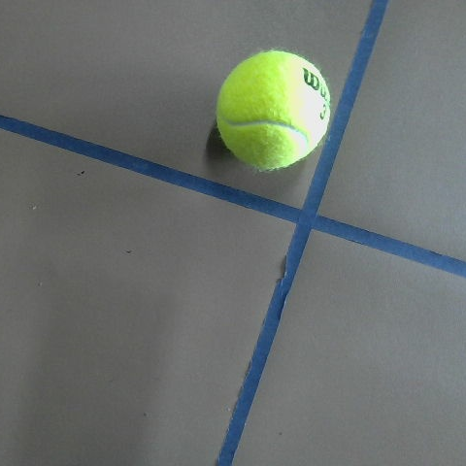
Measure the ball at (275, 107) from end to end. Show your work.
Actual size ≈ 6.6 cm
Edge pixels: (221, 137), (324, 81)
Size in the image = √((324 − 221)² + (137 − 81)²) = 117 px
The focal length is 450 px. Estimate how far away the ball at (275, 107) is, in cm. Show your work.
Depth = focal length × actual size ÷ size in the image = 450 × 6.6 ÷ 117 = 25.4 cm
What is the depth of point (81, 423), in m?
0.320
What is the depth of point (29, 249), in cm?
32.2
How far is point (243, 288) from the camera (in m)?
0.312
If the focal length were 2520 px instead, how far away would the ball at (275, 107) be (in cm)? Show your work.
Depth = focal length × actual size ÷ size in the image = 2520 × 6.6 ÷ 117 = 142.2 cm
